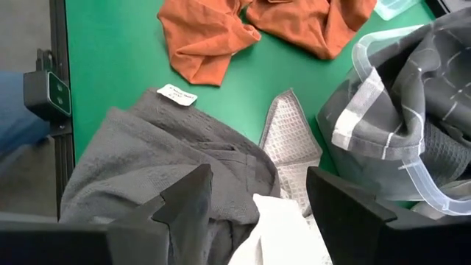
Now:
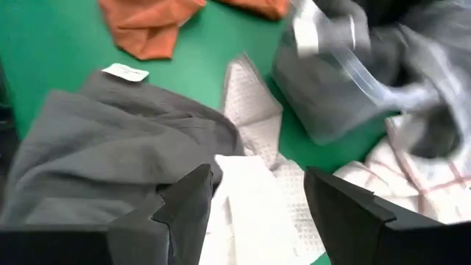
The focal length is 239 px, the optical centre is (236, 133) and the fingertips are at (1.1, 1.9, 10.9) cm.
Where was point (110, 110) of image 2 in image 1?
[158, 132]
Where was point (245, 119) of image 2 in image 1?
[284, 158]
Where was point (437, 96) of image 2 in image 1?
out of view
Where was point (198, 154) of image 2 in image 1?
[237, 191]
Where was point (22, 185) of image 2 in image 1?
[76, 201]
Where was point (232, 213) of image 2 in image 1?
[262, 254]
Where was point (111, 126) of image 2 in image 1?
[158, 149]
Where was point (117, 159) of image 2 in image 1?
[160, 184]
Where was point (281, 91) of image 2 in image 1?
[323, 135]
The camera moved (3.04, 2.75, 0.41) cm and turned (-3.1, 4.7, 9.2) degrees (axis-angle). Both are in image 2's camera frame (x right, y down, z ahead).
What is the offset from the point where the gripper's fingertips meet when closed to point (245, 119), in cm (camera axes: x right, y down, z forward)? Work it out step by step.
Same point in image 1: (284, 158)
Lens distortion: small
Corrected for the turn = (284, 158) rotated by (3.1, -4.7, -9.2) degrees = (266, 138)
Disparity in x = 266 - 245 = 21 px
Pixels from centre = 266 - 236 = 30 px
Depth = (focal length × move right - pixels from centre × move ahead) / disparity = (239 × 3.04 - 30 × 0.41) / 21 = (726.56 - 12.3) / 21 = 714.26 / 21 = 34.0 cm
Right of the camera = (x - centre x) × depth / focal length = (245 - 236) × 34.0 / 239 = 1.3 cm
Down from the camera = (y - centre y) × depth / focal length = (119 - 133) × 34.0 / 239 = -2.0 cm
Offset = (right, down, depth) - fingertips = (1.3, -2.0, 34.0) - (1.1, 1.9, 10.9) = (0.2, -3.9, 23.1) cm
Between the fingers? no
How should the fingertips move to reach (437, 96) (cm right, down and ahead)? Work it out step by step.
Same point in image 1: out of view, so can't triangulate
Depth by eye ≈ 22.1 cm
Right of the camera ≈ 18.9 cm
Down from the camera ≈ -3.4 cm
Offset = (right, down, depth) - fingertips = (18.9, -3.4, 22.1) - (1.1, 1.9, 10.9) = (17.8, -5.3, 11.2) cm
Between the fingers? no
